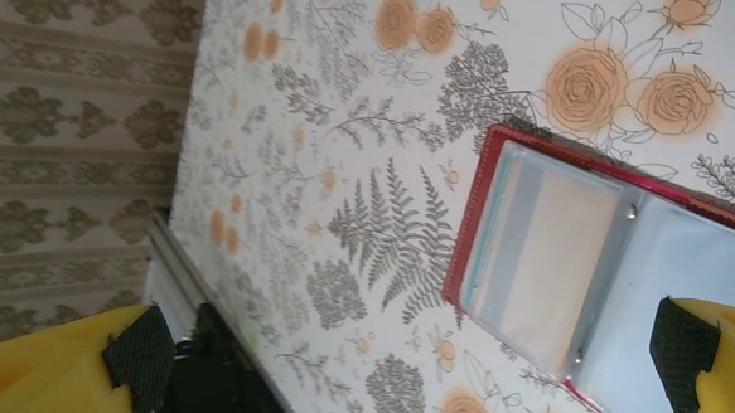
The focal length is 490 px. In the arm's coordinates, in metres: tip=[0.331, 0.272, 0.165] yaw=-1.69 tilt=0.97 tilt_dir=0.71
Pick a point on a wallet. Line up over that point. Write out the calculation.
Wallet: pixel (575, 242)
Going straight down, the gripper lands at: (682, 263)
Error right in the image ≈ -0.041 m
Error up in the image ≈ 0.007 m
Image right, in the arm's axes = (cos(yaw), sin(yaw)) = (cos(-1.69), sin(-1.69)) = (-0.119, -0.993)
Image up, in the arm's axes = (-sin(yaw), cos(yaw)) = (0.993, -0.119)
Move = error right * image right + error up * image up = -0.041 * (-0.119, -0.993) + 0.007 * (0.993, -0.119) = (0.012, 0.040) m
New position = tip + move = (0.331, 0.272) + (0.012, 0.040) = (0.343, 0.312) m
Distance to move = sqrt(0.012^2 + 0.040^2) = 0.042 m
Already lined up (within 0.02 m)? 0.042 >= 0.02, so no
